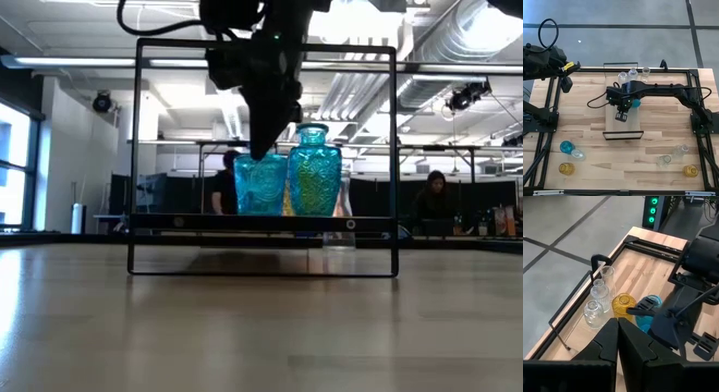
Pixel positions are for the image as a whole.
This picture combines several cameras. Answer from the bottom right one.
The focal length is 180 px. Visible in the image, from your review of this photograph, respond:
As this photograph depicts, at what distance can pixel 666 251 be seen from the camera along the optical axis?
842mm

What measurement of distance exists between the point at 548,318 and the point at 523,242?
1364 mm

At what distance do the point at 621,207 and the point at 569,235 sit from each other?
3.479ft

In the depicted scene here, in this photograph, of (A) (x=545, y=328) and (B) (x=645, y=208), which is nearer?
(A) (x=545, y=328)

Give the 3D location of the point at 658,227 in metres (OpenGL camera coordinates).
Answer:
(0.445, 0.796, -2.161)

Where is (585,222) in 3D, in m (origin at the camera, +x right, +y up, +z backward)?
(-0.530, 1.075, -2.607)

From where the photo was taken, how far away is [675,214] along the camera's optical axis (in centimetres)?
261.1

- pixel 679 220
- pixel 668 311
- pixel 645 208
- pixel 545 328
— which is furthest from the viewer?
pixel 679 220

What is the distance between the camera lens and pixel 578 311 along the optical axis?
64.9 centimetres

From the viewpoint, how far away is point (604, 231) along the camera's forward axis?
246.8 centimetres

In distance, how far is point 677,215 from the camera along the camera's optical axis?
101.98 inches

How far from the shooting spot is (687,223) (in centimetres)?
246.7

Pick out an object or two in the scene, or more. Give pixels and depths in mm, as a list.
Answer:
- amber vase (622,302): 504 mm

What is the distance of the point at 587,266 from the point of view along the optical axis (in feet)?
6.629

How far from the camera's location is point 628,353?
7.7cm

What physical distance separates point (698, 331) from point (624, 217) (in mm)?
2471

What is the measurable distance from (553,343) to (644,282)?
42.1 cm
